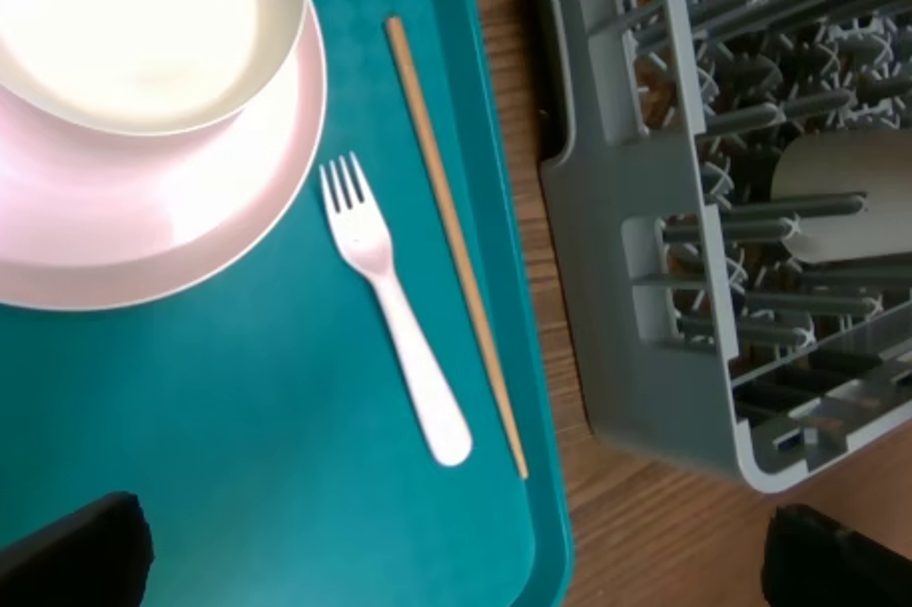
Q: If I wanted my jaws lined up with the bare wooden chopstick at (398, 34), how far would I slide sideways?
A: 28 mm to the left.
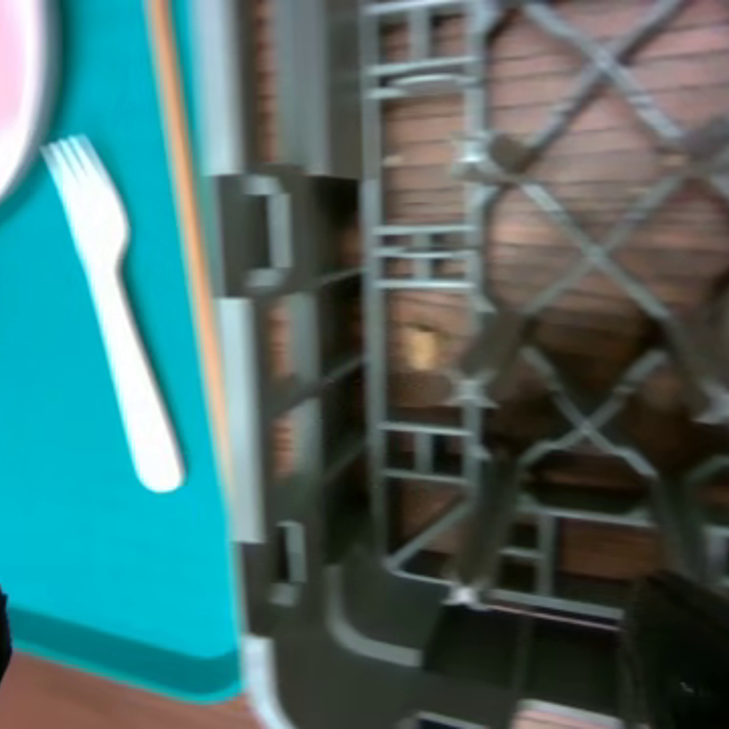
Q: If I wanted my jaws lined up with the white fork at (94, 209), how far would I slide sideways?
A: 97 mm to the left.
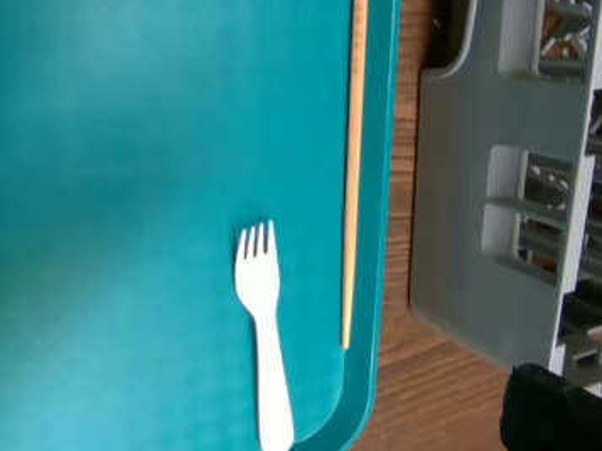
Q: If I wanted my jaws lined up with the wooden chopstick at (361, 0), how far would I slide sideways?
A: 61 mm to the right.
